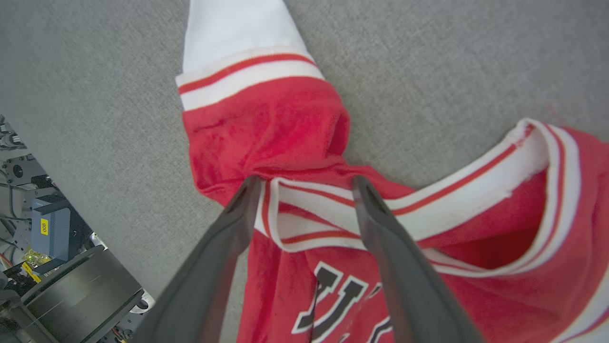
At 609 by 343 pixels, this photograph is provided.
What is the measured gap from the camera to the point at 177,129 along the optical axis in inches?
5.33

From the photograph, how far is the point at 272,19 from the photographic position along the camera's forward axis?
0.334 feet

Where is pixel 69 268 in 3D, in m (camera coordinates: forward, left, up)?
(0.313, 0.333, -0.143)

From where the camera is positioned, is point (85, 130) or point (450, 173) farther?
point (85, 130)

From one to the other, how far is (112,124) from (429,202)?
19.2 cm

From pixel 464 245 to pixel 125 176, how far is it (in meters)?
0.207

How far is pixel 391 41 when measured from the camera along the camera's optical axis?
0.371 feet

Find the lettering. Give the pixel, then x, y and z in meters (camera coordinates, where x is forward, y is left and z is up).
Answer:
[346, 300], at (0.121, -0.023, -0.069)

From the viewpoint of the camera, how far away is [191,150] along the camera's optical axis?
11.3 centimetres

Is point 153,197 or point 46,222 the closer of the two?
point 153,197

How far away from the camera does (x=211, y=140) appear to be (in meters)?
0.109

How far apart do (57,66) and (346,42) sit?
18.0 cm

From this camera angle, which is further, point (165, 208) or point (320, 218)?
point (165, 208)

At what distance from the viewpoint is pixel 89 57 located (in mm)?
134

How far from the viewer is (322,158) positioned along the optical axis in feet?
0.321

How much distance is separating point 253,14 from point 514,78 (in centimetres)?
13.2

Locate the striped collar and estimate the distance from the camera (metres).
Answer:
(452, 190), 0.119 metres

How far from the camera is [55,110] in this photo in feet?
0.492

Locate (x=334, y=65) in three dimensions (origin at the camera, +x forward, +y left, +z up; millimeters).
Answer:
(117, -16, 52)
